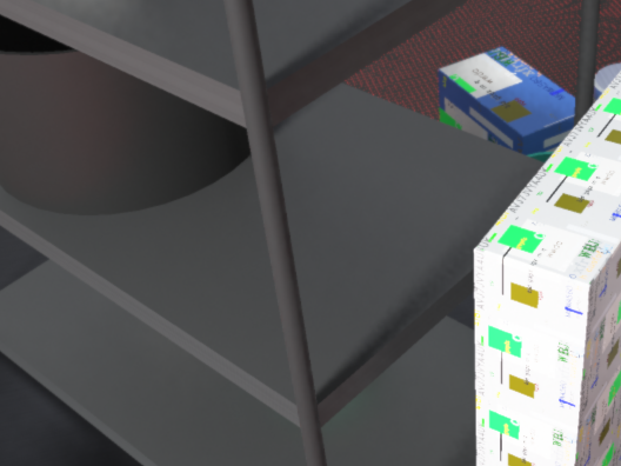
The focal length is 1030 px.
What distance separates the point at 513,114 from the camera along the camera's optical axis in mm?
874

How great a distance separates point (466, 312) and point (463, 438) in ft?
0.472

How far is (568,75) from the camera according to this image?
7.390ft

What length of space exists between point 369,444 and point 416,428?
35 millimetres

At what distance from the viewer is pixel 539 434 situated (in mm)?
518

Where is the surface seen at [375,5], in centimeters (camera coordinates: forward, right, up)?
(43.7, 2.8, 9.6)

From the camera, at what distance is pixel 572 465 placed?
51.7 centimetres

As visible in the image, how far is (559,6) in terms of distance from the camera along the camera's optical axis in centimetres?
250.1

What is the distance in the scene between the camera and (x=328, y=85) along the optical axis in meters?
0.419

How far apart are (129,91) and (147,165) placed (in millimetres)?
53

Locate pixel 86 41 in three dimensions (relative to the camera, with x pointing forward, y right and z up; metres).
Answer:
(0.461, -0.099, 0.085)

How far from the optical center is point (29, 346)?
0.826 m

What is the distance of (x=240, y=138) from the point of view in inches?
26.20
